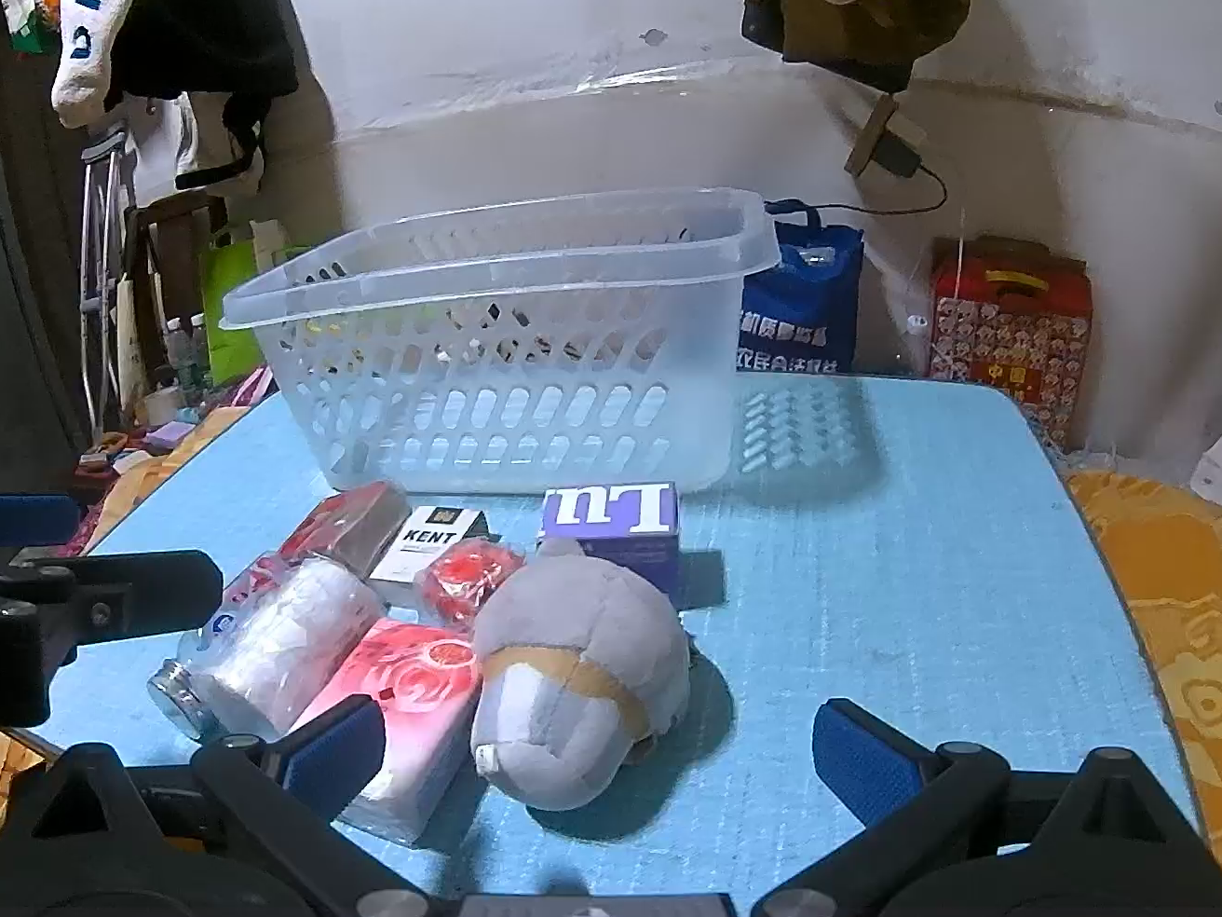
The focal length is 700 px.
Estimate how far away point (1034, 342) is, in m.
0.875
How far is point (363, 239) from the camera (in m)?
0.439
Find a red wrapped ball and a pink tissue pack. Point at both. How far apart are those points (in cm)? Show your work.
Red wrapped ball: at (468, 582), depth: about 25.7 cm
Pink tissue pack: at (405, 690), depth: about 21.9 cm
Difference across the image: about 3.6 cm
Depth difference = 25.7 - 21.9 = 3.8 cm
Total distance = sqrt(difference across the image^2 + depth difference^2) = sqrt(3.6^2 + 3.8^2) = 5.2 cm
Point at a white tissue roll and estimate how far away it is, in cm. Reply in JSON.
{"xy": [289, 638], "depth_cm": 22.4}
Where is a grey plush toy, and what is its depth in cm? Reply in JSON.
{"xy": [582, 671], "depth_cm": 19.2}
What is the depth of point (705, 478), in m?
0.342
